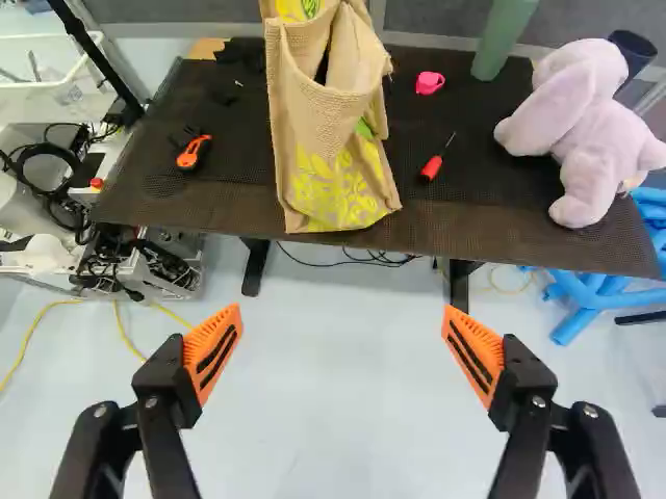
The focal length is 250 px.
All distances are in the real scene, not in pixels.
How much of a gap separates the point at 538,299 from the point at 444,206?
923 mm

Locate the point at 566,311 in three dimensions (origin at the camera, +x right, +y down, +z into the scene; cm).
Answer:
(97.0, 22.6, 106.1)

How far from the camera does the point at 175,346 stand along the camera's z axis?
0.127 metres

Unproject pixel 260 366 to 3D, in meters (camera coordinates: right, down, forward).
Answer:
(-0.332, 0.432, 0.997)

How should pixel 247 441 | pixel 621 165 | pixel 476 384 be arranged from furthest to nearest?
pixel 247 441 → pixel 621 165 → pixel 476 384

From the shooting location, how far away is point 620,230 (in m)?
0.475

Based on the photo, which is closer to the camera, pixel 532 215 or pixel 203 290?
pixel 532 215

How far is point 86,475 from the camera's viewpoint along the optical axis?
0.254 feet

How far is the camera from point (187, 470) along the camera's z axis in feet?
0.269

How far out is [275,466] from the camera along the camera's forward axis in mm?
868

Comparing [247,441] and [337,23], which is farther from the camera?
[247,441]

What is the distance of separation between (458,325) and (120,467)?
0.593ft

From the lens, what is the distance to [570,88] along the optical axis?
1.256ft

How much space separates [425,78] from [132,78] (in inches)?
37.68

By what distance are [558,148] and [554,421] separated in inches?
21.71

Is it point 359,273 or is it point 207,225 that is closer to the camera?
point 207,225

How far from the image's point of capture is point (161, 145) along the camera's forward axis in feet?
1.847

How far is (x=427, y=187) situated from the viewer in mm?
516

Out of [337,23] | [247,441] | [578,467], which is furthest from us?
[247,441]

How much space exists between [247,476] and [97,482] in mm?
1068

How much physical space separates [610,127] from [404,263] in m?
0.818

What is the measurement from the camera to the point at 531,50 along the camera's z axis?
2.230 feet

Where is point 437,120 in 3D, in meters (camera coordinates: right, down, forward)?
(0.226, -0.335, 0.591)
